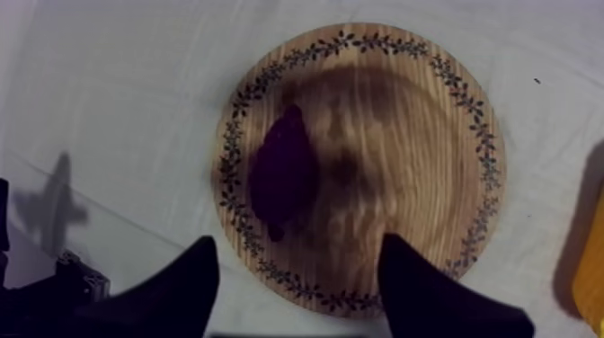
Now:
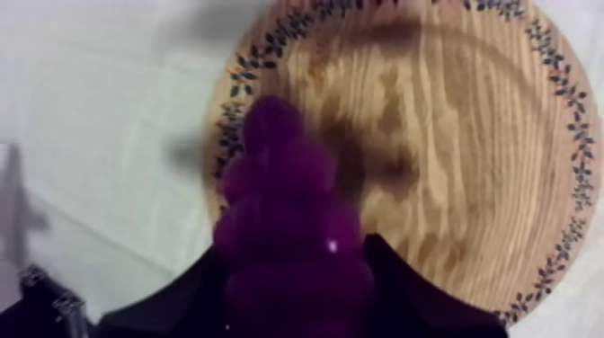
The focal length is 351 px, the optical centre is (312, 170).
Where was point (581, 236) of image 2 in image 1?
[495, 212]
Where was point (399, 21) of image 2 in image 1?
[340, 66]
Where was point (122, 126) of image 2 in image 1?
[156, 139]
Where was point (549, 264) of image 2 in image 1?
[470, 235]
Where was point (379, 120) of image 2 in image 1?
[328, 131]
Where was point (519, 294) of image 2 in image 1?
[448, 260]
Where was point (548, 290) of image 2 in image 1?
[474, 258]
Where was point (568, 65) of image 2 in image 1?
[465, 83]
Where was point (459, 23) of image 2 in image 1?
[381, 64]
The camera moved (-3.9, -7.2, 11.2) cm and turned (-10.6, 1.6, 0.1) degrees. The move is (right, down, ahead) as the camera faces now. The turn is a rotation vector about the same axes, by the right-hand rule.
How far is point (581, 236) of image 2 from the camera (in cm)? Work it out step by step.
Match in image 1: (495, 212)
Lens distortion: too large to triangulate
Depth by eye ≈ 21.9 cm
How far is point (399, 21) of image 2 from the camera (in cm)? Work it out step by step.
Match in image 1: (340, 66)
Lens distortion: too large to triangulate
Depth by eye ≈ 21.6 cm
